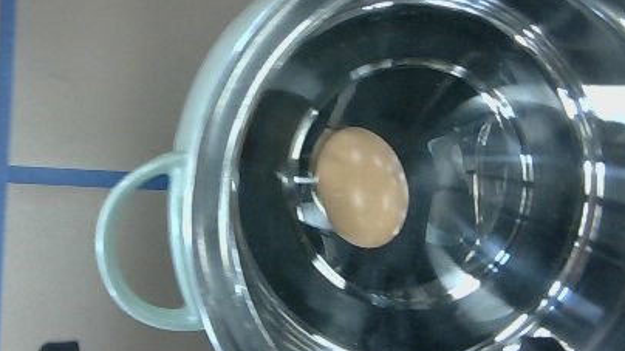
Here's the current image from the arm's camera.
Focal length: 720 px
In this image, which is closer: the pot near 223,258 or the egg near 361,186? pot
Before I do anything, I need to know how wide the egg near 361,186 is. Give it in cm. 4.3
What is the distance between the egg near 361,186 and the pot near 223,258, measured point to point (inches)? 3.5
